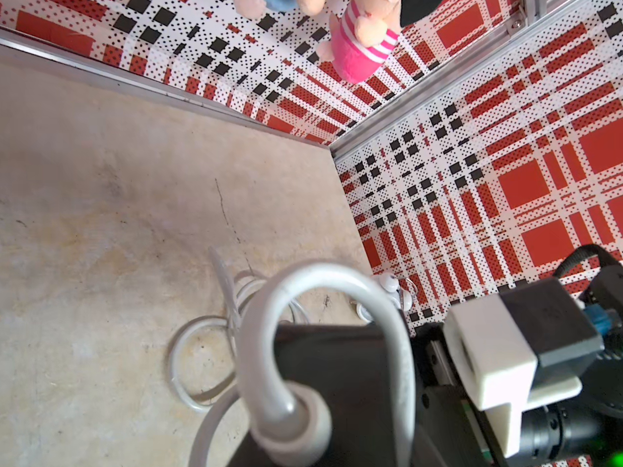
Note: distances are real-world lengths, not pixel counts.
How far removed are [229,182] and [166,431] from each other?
1.021ft

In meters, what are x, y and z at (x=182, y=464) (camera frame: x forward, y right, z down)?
(0.318, -0.122, 0.208)

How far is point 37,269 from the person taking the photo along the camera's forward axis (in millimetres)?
297

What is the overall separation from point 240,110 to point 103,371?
45.3 centimetres

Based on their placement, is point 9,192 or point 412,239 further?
point 412,239

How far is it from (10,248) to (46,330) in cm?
7.0

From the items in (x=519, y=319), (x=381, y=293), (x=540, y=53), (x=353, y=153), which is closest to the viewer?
(x=381, y=293)

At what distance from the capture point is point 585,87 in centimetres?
57.6

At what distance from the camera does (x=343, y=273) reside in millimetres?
84

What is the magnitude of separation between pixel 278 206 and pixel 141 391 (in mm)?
334

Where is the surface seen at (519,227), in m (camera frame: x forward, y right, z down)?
(0.639, 0.414, -0.011)

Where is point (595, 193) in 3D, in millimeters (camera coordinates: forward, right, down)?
(568, 507, -66)

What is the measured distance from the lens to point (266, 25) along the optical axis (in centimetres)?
49.1

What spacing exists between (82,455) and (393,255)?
66.3 centimetres

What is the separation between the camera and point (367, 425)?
70 mm

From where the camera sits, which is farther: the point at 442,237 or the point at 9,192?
the point at 442,237

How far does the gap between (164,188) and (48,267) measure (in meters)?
0.15

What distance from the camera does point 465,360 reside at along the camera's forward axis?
132 mm

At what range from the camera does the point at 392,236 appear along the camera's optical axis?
0.80 metres

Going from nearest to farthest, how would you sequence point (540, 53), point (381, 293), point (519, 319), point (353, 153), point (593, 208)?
1. point (381, 293)
2. point (519, 319)
3. point (593, 208)
4. point (540, 53)
5. point (353, 153)

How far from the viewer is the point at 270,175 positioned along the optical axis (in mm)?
590

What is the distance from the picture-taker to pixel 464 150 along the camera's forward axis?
2.286ft

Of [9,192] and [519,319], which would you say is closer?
[519,319]
